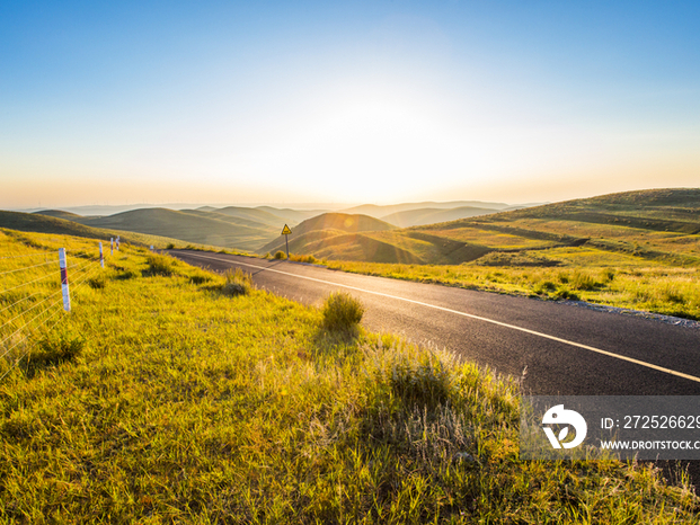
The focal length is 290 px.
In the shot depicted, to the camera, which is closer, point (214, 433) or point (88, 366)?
point (214, 433)

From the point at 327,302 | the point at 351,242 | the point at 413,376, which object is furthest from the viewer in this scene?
the point at 351,242

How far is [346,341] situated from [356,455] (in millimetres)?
2672

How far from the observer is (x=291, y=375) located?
11.8ft

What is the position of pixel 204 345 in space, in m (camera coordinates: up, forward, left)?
(-1.33, 4.52, 2.33)

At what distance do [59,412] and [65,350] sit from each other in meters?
1.48

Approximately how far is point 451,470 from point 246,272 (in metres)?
14.4

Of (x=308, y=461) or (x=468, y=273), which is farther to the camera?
(x=468, y=273)

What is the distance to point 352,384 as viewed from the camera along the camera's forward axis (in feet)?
10.8

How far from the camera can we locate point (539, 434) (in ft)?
8.59

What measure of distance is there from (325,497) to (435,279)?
1107cm

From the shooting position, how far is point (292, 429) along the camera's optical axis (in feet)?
8.70

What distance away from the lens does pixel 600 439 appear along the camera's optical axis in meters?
2.77

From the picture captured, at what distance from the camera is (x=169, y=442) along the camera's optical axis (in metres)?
2.51

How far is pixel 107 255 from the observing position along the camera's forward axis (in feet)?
55.4

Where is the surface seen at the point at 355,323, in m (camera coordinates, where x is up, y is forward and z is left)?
(-1.28, 5.96, -0.10)

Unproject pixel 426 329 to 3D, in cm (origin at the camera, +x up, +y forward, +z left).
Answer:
(-142, 607, -159)

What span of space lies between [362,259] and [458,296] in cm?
4841

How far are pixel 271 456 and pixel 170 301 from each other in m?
6.12

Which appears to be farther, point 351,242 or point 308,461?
point 351,242

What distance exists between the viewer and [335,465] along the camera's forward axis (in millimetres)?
2265

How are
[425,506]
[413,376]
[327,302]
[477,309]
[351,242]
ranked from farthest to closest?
[351,242]
[477,309]
[327,302]
[413,376]
[425,506]

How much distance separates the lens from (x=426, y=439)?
2.43 m
